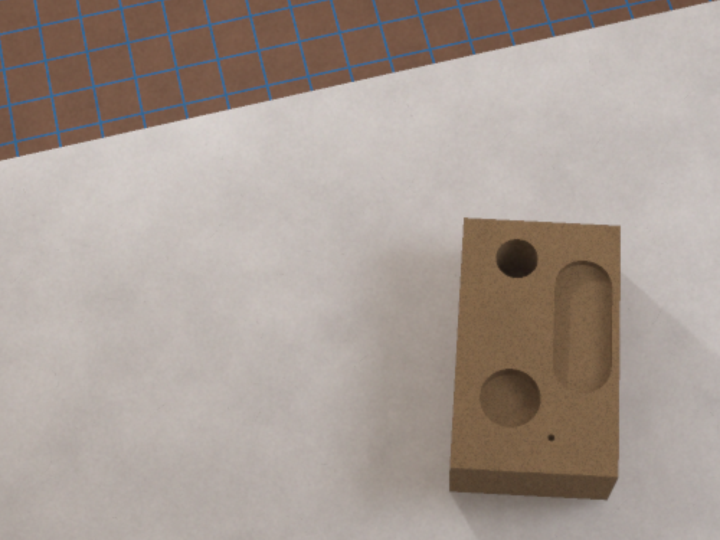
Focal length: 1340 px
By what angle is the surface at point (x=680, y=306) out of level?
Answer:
roughly 0 degrees
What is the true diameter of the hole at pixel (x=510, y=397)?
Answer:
roughly 0.04 metres
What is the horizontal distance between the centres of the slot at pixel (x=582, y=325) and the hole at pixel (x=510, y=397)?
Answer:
roughly 0.07 metres
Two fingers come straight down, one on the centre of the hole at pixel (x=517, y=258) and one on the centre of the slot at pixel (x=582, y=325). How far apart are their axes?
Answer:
roughly 0.07 metres
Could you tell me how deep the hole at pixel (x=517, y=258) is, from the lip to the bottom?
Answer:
roughly 0.06 metres
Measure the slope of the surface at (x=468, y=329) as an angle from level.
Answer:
roughly 0 degrees
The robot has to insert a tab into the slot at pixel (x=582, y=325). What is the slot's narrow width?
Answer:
roughly 0.04 metres
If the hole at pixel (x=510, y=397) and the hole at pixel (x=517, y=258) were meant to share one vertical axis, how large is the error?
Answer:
roughly 0.10 metres
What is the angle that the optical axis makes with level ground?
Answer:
roughly 67 degrees
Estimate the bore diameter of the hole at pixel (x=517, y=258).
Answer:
roughly 0.03 metres
